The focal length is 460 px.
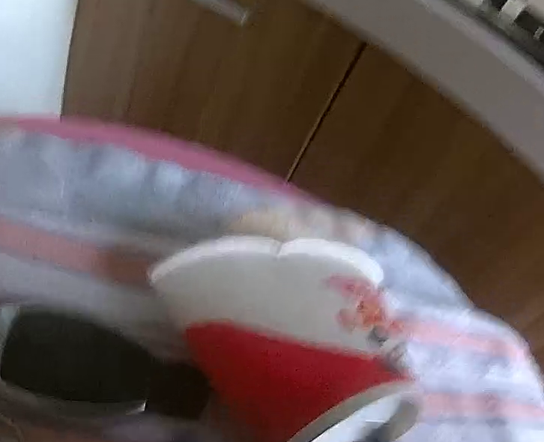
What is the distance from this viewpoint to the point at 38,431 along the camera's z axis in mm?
111

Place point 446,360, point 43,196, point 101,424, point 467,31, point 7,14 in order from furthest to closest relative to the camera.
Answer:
point 7,14
point 467,31
point 446,360
point 43,196
point 101,424

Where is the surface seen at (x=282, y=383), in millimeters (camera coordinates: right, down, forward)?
(3, 42, 114)

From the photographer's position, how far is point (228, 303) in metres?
0.13

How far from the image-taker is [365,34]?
32.9 centimetres

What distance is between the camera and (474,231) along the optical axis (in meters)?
0.33

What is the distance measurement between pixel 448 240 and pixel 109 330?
0.29m

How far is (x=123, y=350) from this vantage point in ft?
0.42

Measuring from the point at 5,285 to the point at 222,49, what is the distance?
1.131 ft

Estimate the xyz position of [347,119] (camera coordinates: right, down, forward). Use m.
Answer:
(0.061, -0.085, 0.372)

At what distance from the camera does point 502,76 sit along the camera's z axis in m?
0.27

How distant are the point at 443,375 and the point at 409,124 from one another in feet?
0.69

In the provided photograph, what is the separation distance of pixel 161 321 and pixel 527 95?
26.6 centimetres

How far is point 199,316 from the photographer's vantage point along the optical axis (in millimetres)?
133

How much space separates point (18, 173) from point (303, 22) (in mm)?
270

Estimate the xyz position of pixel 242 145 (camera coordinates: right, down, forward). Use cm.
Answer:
(-2.9, -7.5, 45.4)

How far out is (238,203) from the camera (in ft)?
0.69

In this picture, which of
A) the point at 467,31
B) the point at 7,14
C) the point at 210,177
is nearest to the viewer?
the point at 210,177

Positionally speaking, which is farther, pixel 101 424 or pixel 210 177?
pixel 210 177

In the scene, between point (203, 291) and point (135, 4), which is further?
point (135, 4)

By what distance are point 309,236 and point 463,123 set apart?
175 millimetres

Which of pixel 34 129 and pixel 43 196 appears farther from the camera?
pixel 34 129

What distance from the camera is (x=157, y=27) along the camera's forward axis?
46.4 cm
